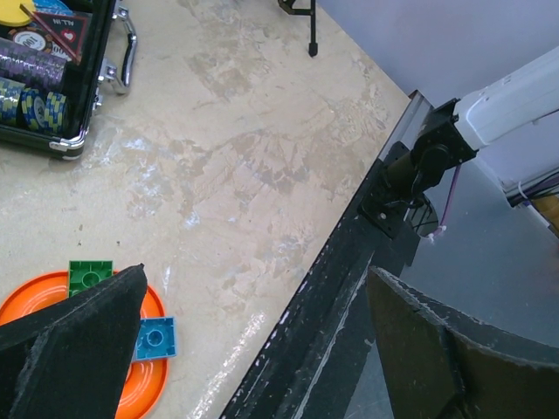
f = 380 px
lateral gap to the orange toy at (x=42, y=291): left: 17.8 centimetres
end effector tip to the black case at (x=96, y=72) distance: 32.4 centimetres
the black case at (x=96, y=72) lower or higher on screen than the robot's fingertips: higher
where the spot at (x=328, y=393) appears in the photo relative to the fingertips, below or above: below
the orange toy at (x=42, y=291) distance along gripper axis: 7.0 centimetres
